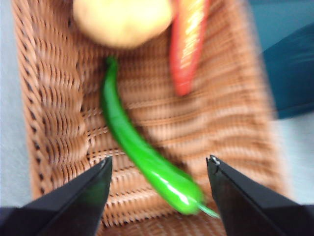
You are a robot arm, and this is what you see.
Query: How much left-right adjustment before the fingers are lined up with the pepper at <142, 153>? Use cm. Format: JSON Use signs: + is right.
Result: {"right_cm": -1.6}
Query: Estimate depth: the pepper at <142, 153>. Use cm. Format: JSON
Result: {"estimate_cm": 19.7}
